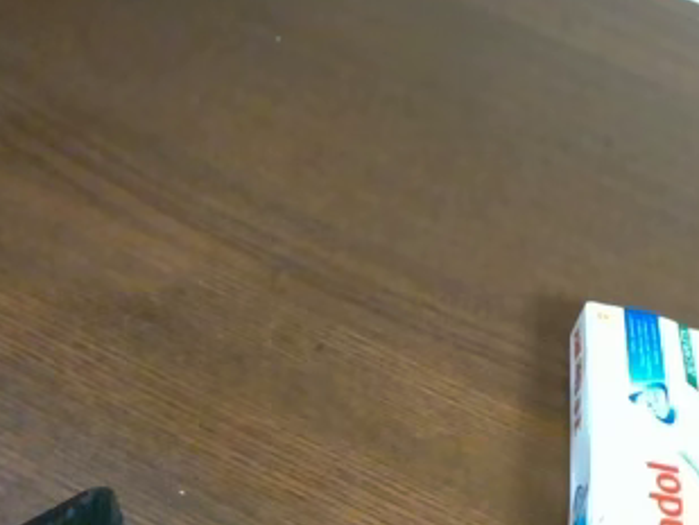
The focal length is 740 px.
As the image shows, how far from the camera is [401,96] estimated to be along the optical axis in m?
0.39

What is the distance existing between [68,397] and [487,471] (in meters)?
0.14

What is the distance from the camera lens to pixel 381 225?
0.32m

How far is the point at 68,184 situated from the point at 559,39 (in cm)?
30.1

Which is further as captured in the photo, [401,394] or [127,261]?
[127,261]

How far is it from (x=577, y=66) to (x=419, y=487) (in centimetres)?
29.9

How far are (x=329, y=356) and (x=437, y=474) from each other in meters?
0.06

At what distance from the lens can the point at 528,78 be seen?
0.42 metres

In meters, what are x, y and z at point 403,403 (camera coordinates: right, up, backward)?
(0.020, -0.050, -0.263)

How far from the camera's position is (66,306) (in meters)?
0.27

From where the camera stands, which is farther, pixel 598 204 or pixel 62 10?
pixel 62 10

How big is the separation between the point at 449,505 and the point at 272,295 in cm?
10.3

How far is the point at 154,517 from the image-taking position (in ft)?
0.75

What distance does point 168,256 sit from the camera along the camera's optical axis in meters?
0.29

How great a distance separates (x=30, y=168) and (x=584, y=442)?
23.7 centimetres

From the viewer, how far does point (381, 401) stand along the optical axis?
0.26 meters

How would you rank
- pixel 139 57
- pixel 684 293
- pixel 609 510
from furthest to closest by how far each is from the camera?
1. pixel 139 57
2. pixel 684 293
3. pixel 609 510

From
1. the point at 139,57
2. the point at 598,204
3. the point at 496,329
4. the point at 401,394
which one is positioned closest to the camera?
the point at 401,394

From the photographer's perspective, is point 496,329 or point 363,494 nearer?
point 363,494

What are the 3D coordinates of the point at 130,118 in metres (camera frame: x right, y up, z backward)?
(-0.093, 0.062, -0.344)

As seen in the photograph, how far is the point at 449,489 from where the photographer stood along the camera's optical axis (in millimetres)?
242

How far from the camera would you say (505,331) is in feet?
0.95

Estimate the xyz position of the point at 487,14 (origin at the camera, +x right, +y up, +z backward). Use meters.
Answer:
(0.088, 0.158, -0.461)
